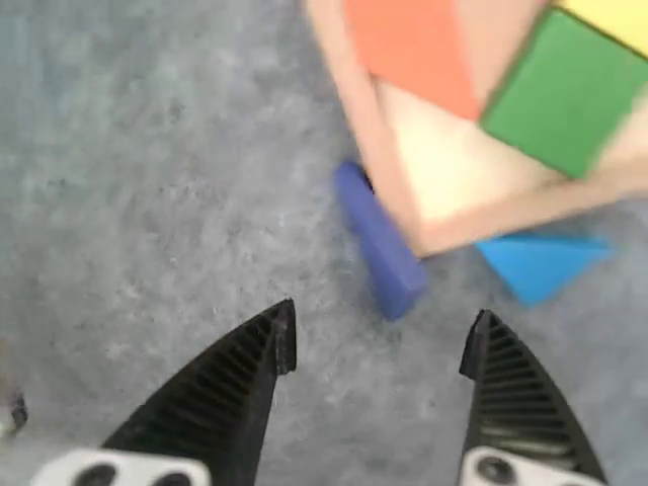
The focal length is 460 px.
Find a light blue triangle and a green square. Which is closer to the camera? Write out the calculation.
Light blue triangle: at (536, 263), depth ≈ 16.3 cm
Green square: at (573, 85), depth ≈ 13.0 cm
Compare the depths: 13.0 < 16.3
Answer: green square
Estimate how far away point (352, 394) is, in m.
0.203
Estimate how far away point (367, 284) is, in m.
0.177
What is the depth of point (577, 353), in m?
0.195
